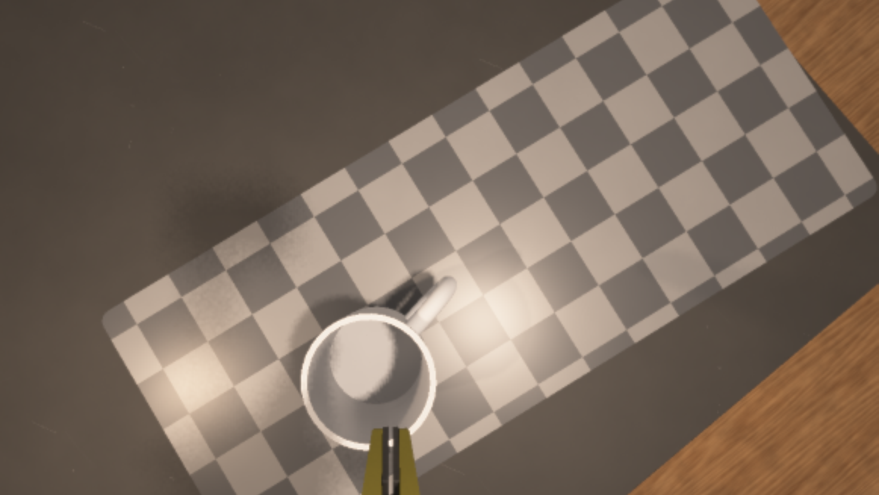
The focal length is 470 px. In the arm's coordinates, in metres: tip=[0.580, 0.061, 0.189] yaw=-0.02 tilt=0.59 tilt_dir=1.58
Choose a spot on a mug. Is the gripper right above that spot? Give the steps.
Mug: at (374, 371)
Spot straight below the gripper: (394, 355)
Error right in the image ~ -0.014 m
Error up in the image ~ -0.010 m
Image right, in the arm's axes = (cos(yaw), sin(yaw)) = (cos(-0.02), sin(-0.02)) = (1.000, -0.020)
Image up, in the arm's axes = (-sin(yaw), cos(yaw)) = (0.020, 1.000)
Move = error right * image right + error up * image up = -0.014 * (1.000, -0.020) + (-0.010) * (0.020, 1.000) = (-0.014, -0.010) m
Goal = tip + move = (0.580, 0.061) + (-0.014, -0.010) = (0.566, 0.051) m
Distance to move = sqrt((-0.014)**2 + (-0.010)**2) = 0.017 m
Lined up (within 0.02 m)? 0.017 < 0.02, so yes
